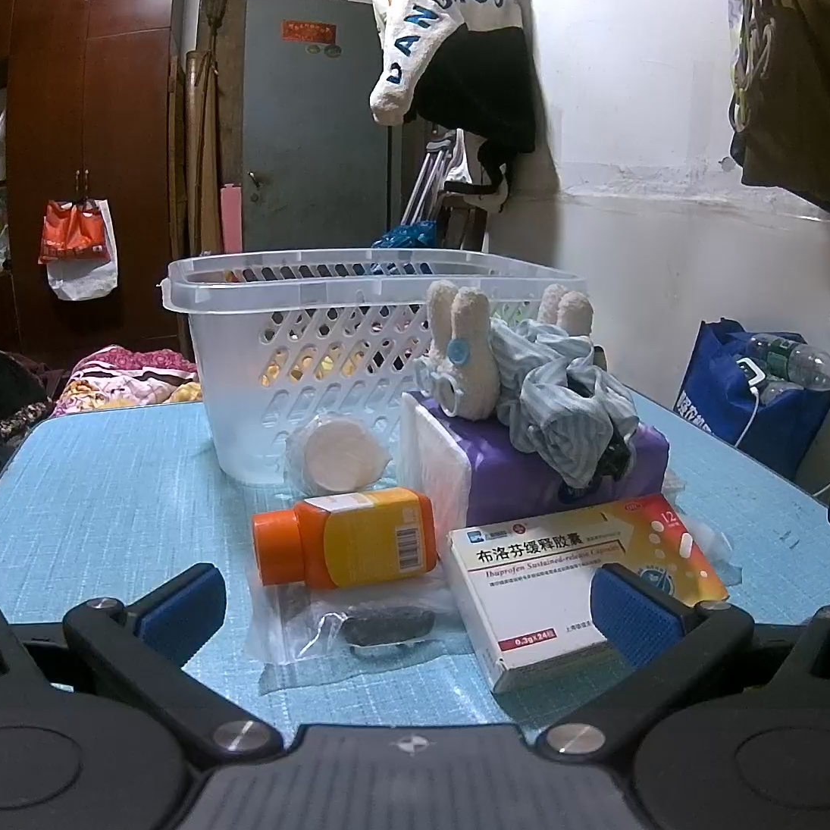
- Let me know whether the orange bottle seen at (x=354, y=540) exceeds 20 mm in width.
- yep
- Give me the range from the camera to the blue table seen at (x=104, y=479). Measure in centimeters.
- 34.5 cm
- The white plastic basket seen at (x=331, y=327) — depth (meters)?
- 0.316 m
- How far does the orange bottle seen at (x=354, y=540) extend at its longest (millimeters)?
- 81 mm
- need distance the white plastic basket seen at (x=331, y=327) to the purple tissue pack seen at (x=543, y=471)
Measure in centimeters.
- 14.7 cm
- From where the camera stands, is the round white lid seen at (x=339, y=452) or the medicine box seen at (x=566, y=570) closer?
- the medicine box
